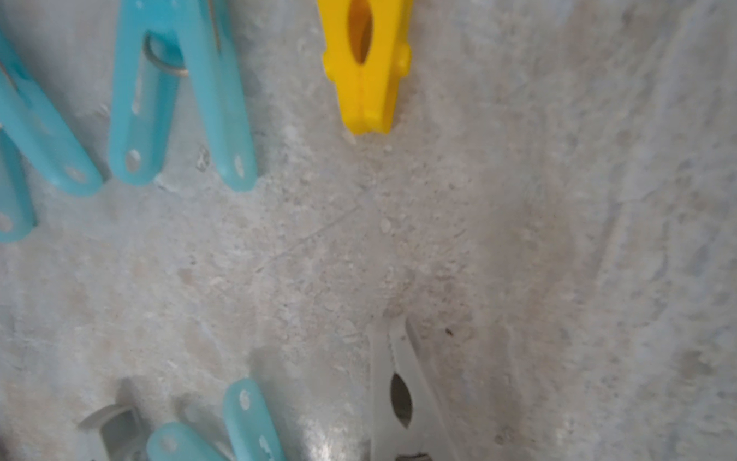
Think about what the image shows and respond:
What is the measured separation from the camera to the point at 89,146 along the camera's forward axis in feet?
0.33

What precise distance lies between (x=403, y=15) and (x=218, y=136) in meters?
0.04

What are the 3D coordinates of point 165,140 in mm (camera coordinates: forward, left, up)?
(94, 48, 19)

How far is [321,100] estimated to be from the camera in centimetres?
8.6

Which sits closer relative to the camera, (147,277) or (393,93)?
(393,93)

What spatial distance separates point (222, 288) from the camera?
9.4 cm

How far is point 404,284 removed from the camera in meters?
0.08

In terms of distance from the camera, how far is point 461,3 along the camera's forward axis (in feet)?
0.26

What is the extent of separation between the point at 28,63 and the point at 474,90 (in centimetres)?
10.9

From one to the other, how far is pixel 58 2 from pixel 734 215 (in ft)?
0.50

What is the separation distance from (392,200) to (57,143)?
3.14 inches

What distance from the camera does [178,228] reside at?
0.314 feet

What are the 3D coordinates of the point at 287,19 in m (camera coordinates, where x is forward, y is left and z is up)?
(0.086, 0.017, 0.041)

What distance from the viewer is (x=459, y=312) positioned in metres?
0.08

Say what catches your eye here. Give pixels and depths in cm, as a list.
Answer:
- grey clothespin (402, 395): 8.0 cm

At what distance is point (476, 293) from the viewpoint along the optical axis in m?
0.08

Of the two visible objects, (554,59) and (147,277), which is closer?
(554,59)
